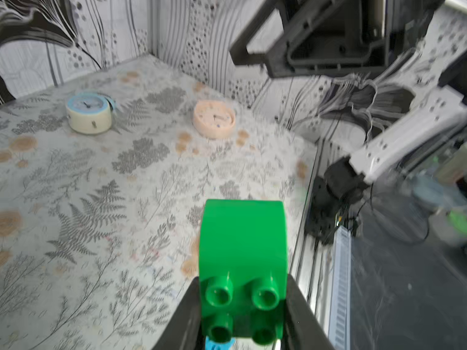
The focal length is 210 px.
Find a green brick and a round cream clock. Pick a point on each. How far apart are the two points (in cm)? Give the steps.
Green brick: at (242, 250), depth ≈ 7.3 cm
Round cream clock: at (214, 116), depth ≈ 63.7 cm
Offset in the image plane ≈ 18.6 cm
Depth offset = 63.7 - 7.3 = 56.4 cm
Total distance = sqrt(offset in the image plane^2 + depth offset^2) = sqrt(18.6^2 + 56.4^2) = 59.4 cm
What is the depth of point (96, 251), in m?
0.348
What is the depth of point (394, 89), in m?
0.653
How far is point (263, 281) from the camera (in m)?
0.072
